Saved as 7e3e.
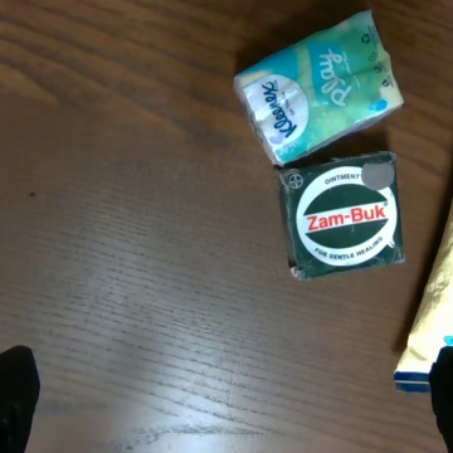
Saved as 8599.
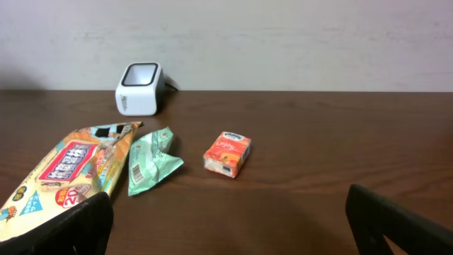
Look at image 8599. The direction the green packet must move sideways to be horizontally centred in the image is right.
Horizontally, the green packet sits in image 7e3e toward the right.
